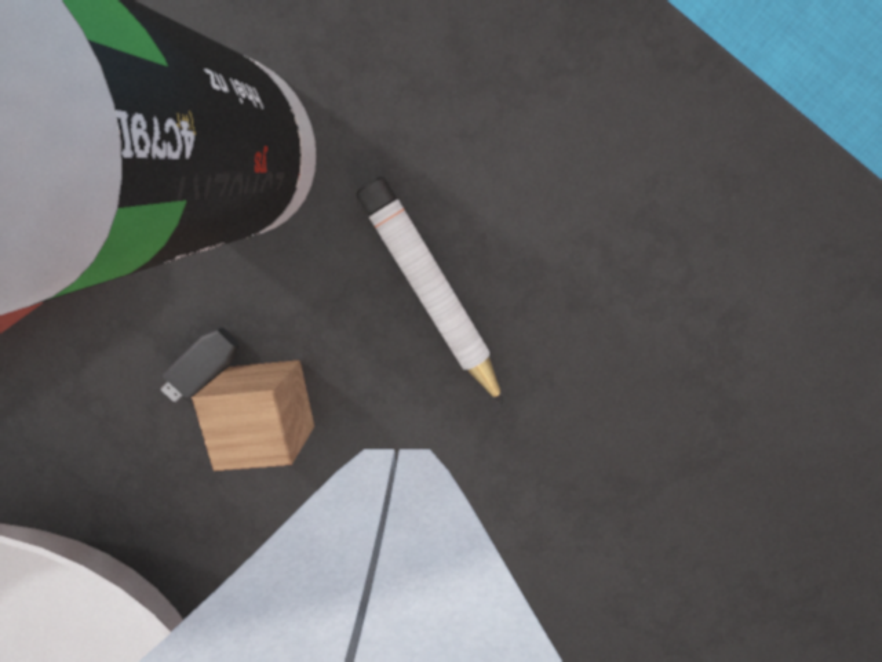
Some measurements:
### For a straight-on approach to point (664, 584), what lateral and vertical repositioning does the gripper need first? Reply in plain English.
Lining up the fingers on point (664, 584) means moving them 10.5 cm to the right and 13.3 cm down.

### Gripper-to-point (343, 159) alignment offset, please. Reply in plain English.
For a straight-on approach to point (343, 159), shift the end effector 3.0 cm to the left and 4.7 cm up.

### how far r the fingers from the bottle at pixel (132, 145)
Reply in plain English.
The straight-line distance between the gripper tips and the bottle at pixel (132, 145) is 6.9 cm.

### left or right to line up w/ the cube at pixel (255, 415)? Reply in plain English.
To line up with the cube at pixel (255, 415), the gripper must shift left.

